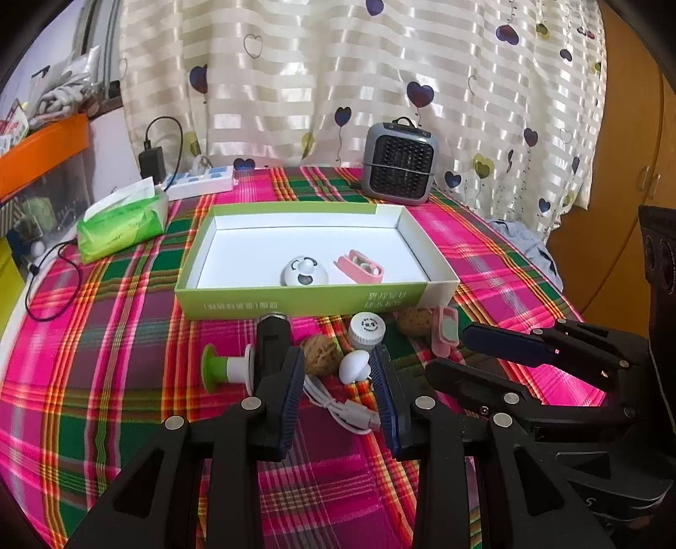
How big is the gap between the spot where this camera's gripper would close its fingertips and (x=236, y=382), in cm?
7.1

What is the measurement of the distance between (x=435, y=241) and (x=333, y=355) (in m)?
0.244

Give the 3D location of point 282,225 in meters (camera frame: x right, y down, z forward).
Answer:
(-0.068, -0.074, 0.306)

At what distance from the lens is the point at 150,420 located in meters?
0.125

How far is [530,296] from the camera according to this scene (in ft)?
0.896

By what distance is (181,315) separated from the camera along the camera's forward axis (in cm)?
19.6

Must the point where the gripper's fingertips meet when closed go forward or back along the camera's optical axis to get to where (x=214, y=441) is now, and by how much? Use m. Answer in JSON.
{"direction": "back", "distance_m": 0.068}

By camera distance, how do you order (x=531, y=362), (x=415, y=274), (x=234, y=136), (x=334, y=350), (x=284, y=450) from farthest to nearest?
(x=234, y=136) > (x=415, y=274) > (x=334, y=350) > (x=531, y=362) > (x=284, y=450)

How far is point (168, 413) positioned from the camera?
0.133 meters

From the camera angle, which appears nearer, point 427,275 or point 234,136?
point 427,275

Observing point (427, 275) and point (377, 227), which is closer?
point (427, 275)

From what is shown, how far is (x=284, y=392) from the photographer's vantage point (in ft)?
0.278

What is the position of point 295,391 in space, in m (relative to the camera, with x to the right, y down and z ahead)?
(-0.016, 0.039, 0.092)

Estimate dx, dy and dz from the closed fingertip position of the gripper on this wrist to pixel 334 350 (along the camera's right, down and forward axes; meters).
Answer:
(-0.002, 0.007, 0.035)

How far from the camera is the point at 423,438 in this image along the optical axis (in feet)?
0.215

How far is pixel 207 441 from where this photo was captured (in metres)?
0.062

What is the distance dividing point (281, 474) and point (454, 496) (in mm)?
117

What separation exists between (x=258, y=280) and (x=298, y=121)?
0.377 m

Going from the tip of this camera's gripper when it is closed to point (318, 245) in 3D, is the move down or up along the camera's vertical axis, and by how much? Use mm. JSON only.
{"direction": "up", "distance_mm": 81}

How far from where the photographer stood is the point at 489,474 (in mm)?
51

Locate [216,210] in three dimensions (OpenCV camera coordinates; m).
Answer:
(-0.145, -0.090, 0.275)

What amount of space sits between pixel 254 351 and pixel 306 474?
85mm

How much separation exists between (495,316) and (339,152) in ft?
1.497

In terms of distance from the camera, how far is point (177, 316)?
194 millimetres

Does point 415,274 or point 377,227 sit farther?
point 377,227

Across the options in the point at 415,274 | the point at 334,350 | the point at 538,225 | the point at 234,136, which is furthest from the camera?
the point at 538,225

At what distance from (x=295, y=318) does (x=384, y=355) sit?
4.56 inches
